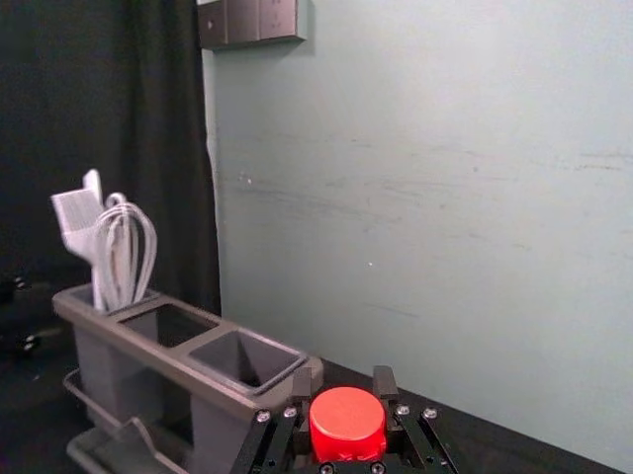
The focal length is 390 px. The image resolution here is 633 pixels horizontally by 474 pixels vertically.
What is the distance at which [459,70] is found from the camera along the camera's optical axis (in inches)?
25.04

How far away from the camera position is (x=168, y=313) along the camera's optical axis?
0.309 m

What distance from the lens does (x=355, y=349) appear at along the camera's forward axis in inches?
34.35

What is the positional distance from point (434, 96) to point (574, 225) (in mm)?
306

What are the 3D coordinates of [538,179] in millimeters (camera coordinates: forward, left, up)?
(611, -352, 93)

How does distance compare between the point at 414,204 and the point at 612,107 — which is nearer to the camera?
the point at 612,107

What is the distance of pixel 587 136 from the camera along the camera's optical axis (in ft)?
1.857

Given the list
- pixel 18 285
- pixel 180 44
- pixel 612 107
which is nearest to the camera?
pixel 18 285

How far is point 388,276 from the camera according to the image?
0.791m

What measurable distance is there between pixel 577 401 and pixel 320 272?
0.525m

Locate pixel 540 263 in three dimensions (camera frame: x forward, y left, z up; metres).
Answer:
(0.637, -0.370, -0.042)

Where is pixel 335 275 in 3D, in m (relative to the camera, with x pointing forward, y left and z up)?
(0.856, -0.044, -0.082)

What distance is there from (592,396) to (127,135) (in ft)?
3.371

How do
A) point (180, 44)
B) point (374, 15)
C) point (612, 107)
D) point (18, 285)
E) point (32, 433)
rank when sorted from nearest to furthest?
point (32, 433) < point (18, 285) < point (612, 107) < point (374, 15) < point (180, 44)

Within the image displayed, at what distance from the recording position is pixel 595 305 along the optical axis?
0.609 metres

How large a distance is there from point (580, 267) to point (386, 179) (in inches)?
13.81

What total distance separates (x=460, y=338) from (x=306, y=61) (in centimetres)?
62.1

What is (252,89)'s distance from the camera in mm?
860

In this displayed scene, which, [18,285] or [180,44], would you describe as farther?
[180,44]

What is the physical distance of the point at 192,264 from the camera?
0.975 metres

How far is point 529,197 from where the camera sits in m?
0.624

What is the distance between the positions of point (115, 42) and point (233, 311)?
26.89 inches
